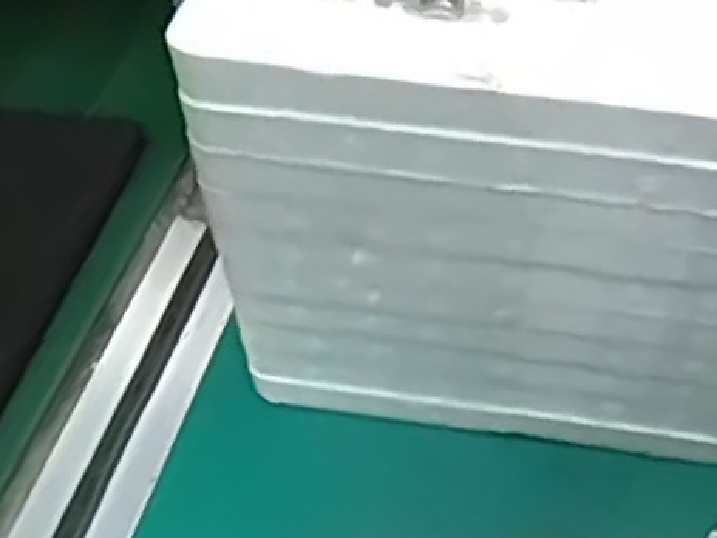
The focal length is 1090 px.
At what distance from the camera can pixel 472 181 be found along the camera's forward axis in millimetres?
290

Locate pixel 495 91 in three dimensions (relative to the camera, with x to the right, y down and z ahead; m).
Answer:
(0.034, -0.044, 0.266)

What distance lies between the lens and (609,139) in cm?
26.8

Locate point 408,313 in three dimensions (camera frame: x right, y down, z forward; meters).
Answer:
(0.016, 0.014, 0.344)

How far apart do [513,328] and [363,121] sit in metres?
0.092

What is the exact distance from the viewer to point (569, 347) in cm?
33.9

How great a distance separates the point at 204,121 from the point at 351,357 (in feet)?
0.349

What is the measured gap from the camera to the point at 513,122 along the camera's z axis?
272 millimetres

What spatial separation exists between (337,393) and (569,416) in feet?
0.268

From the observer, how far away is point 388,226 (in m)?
0.313

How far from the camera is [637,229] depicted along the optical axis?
29.0 centimetres

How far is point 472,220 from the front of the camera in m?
0.302

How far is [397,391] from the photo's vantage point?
38.1 centimetres

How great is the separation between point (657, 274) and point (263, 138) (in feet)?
0.380

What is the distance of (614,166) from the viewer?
0.900ft

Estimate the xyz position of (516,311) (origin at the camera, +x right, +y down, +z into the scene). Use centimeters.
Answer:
(4.9, 1.3, 33.0)
